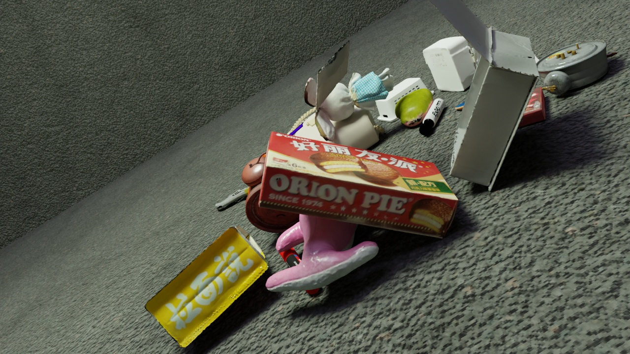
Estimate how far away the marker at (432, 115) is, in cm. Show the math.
Edges: (441, 98), (423, 135)
Actual size across the view ≈ 8.0 cm
Apparent size = √((441 − 423)² + (135 − 98)²) = 41 px
Focal length ≈ 450 px
Distance = focal length × actual size ÷ apparent size = 450 × 8.0 ÷ 41 = 87.8 cm
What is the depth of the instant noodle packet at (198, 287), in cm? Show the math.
Edges: (162, 327), (256, 242)
Actual size across the view ≈ 20.1 cm
Apparent size = √((256 − 162)² + (327 − 242)²) = 127 px
Distance = focal length × actual size ÷ apparent size = 450 × 20.1 ÷ 127 = 71.2 cm
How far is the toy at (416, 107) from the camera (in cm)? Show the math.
Edges: (426, 88), (405, 126)
Actual size across the view ≈ 9.1 cm
Apparent size = √((426 − 405)² + (126 − 88)²) = 43 px
Distance = focal length × actual size ÷ apparent size = 450 × 9.1 ÷ 43 = 95.2 cm
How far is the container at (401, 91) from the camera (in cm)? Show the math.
Edges: (377, 118), (422, 80)
Actual size across the view ≈ 13.8 cm
Apparent size = √((422 − 377)² + (118 − 80)²) = 59 px
Distance = focal length × actual size ÷ apparent size = 450 × 13.8 ÷ 59 = 105.3 cm
